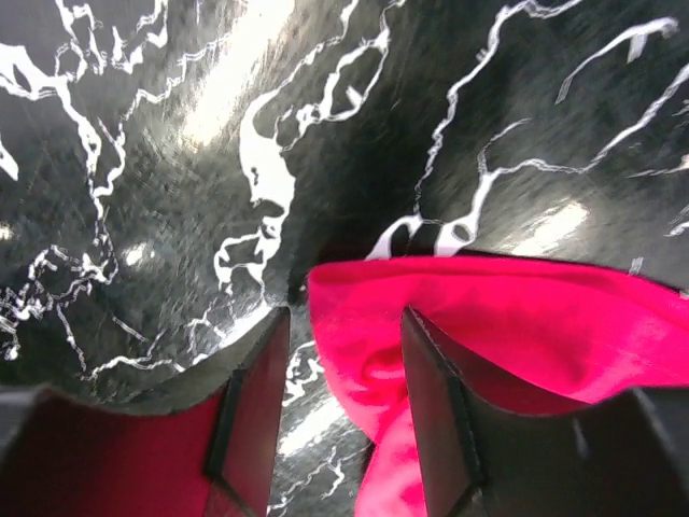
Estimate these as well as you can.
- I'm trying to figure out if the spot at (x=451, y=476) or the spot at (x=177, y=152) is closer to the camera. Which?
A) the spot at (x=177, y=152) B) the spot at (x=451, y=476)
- B
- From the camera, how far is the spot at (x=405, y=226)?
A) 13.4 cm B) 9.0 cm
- A
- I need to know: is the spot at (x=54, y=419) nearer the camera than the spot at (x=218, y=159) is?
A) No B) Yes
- B
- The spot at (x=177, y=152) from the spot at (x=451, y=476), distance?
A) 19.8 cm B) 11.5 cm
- B
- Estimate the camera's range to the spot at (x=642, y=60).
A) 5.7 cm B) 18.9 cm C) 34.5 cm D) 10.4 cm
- D
